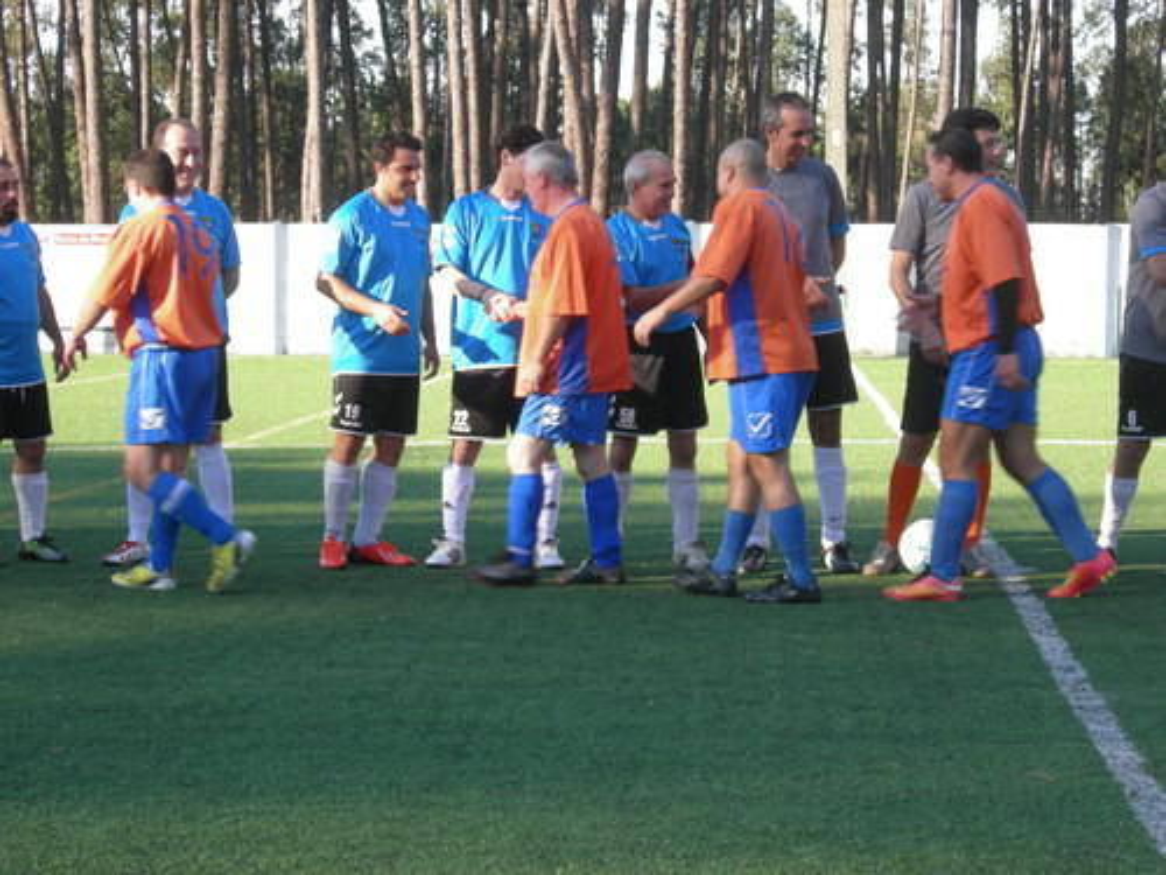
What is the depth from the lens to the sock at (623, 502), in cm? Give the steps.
Opposite edges: (615, 472), (621, 532)
Actual size across the line of sight: about 24.0 cm
Size in the image = sqrt((621 - 615)^2 + (532 - 472)^2) = 60 px
Focal length: about 3270 px
Depth = focal length * actual size / size in the image = 3270 * 24.0 / 60 = 1308.0 cm
